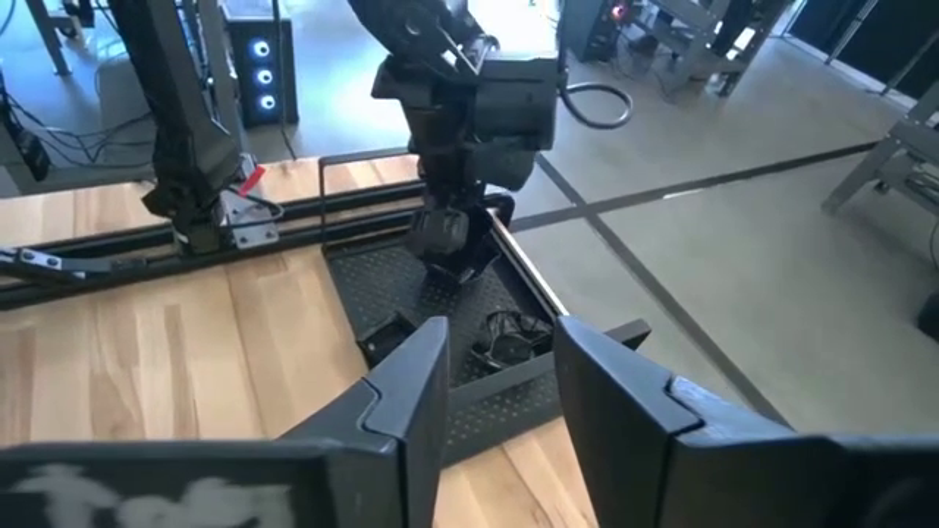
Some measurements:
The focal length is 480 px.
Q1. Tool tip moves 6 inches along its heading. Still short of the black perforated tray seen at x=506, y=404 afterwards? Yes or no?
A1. Yes.

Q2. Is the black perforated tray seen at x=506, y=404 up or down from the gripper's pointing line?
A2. Down.

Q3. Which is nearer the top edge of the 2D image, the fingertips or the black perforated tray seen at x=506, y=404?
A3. The fingertips.

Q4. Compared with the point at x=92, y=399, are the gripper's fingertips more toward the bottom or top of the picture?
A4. Top.

